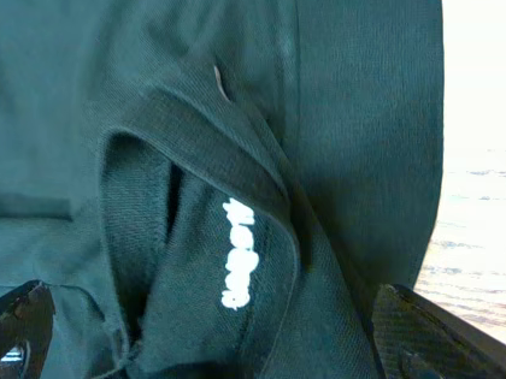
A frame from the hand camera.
State the distance between the gripper fingertips and the fabric at pixel (48, 150).
[A] 0.156 m
[B] 0.432 m
[C] 0.260 m
[A]
